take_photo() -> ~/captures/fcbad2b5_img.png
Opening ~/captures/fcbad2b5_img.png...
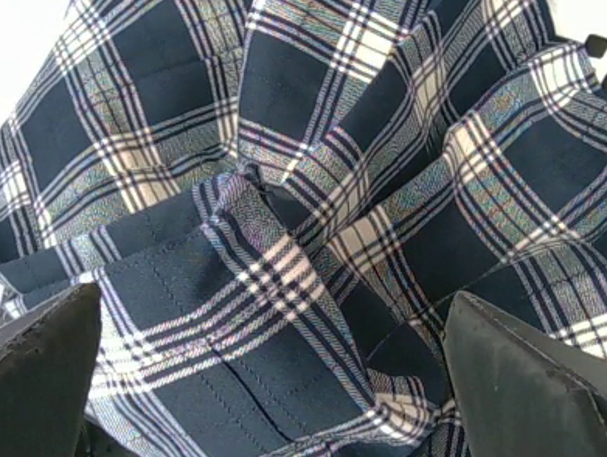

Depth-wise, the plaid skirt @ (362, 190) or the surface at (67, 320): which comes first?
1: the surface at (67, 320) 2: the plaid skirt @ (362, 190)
1

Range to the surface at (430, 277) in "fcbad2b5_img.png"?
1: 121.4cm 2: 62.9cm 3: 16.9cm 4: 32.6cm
4

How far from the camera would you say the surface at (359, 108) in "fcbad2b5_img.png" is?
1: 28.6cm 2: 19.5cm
1

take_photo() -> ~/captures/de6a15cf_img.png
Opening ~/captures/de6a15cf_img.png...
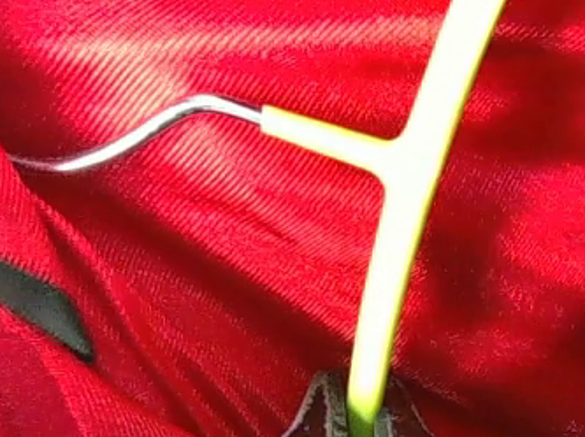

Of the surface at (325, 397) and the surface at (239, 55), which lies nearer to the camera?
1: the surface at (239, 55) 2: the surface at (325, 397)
2

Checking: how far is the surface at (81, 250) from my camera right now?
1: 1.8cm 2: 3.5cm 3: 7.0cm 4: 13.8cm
4

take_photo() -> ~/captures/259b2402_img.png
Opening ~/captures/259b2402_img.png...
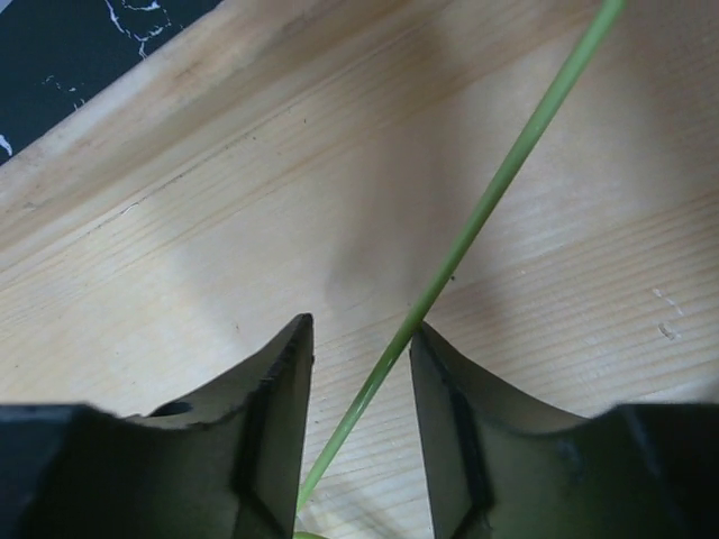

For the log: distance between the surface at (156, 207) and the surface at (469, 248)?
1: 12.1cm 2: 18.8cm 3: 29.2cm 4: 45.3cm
1

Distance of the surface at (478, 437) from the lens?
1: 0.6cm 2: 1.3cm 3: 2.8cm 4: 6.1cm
4

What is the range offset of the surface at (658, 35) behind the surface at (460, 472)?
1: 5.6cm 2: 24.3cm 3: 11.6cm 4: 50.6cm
1

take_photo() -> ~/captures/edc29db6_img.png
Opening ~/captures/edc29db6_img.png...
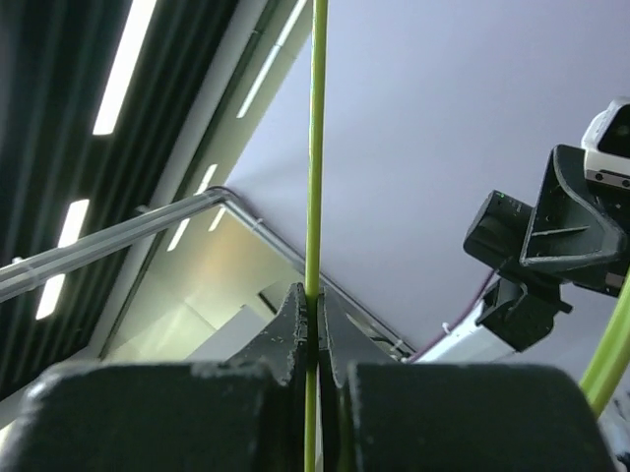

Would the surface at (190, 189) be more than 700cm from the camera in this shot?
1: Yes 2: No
2

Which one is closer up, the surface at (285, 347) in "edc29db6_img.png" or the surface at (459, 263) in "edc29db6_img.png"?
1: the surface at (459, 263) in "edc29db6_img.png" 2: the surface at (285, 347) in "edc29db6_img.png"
2

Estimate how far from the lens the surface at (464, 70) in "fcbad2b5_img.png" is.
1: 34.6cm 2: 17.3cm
1

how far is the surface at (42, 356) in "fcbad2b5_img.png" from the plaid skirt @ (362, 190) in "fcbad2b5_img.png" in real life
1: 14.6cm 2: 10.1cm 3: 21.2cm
3

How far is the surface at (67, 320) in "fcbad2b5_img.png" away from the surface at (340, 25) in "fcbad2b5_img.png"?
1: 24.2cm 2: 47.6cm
1

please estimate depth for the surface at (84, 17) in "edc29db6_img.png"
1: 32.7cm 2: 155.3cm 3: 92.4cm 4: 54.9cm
2

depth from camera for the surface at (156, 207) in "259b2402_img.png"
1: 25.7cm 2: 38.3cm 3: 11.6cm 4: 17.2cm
4

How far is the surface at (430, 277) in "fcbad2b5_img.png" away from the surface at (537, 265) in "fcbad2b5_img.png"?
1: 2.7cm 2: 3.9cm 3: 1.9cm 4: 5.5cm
4

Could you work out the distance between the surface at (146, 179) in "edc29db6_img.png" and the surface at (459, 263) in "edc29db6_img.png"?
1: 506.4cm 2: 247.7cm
2

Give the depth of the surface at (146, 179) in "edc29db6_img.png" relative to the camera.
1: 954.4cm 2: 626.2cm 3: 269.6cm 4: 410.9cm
3

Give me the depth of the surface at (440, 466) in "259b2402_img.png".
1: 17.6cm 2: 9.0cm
2

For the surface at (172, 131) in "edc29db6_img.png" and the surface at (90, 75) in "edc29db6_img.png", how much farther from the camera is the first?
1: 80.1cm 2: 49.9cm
1

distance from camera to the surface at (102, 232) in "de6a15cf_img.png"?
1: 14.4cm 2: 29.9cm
1

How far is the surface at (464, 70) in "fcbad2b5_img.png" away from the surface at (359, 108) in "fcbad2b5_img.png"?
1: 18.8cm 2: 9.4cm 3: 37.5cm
2

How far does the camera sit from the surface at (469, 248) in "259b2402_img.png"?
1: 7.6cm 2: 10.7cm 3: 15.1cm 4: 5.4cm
3

